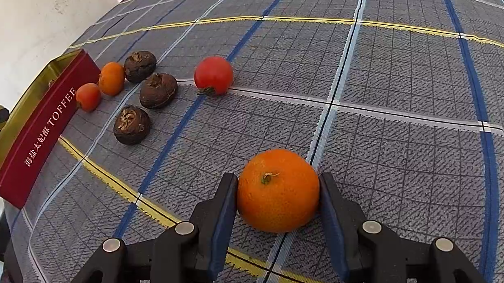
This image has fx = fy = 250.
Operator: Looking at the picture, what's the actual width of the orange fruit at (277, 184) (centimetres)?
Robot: Roughly 3.6 centimetres
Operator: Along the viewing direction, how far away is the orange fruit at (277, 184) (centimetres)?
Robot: Roughly 10.1 centimetres
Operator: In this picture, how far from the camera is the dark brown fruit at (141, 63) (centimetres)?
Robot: Roughly 23.5 centimetres
